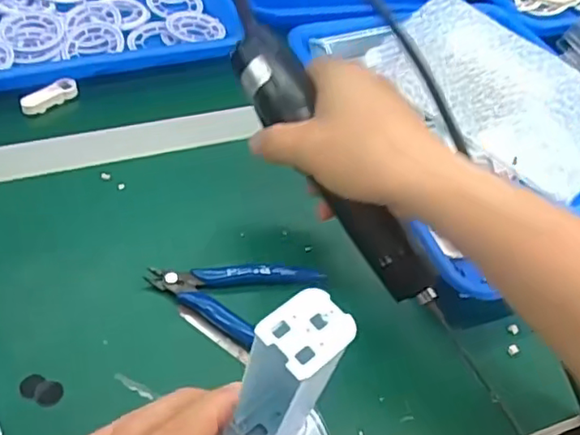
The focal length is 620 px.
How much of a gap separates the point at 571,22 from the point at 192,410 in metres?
0.594

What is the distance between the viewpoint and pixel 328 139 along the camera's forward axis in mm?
348

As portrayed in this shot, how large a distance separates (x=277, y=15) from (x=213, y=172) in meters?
0.211

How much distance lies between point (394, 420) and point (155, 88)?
37.8 centimetres

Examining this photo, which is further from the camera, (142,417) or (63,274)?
(63,274)

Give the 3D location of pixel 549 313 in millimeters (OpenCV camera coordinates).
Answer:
(131, 49, 312)

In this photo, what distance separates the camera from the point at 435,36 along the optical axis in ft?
1.818

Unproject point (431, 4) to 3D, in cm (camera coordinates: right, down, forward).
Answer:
(13.0, -19.6, 56.9)

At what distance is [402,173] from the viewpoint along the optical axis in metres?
0.324

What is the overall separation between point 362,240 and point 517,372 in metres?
0.136

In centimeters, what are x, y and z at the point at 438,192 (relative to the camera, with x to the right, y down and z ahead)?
(7.6, -1.3, 31.4)

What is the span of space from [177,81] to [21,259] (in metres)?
0.245

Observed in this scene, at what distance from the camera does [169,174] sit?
19.15 inches

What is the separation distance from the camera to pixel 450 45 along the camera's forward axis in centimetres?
54.9

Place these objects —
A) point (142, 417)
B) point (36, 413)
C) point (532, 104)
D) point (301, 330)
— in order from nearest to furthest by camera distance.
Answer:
point (301, 330), point (142, 417), point (36, 413), point (532, 104)

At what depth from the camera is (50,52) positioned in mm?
569

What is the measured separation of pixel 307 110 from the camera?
396mm

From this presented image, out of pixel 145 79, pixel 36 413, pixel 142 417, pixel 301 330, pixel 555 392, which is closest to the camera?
pixel 301 330

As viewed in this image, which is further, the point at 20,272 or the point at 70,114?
the point at 70,114

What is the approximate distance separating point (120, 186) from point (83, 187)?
0.027 meters

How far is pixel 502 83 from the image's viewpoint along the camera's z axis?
0.524 m

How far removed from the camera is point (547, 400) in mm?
390
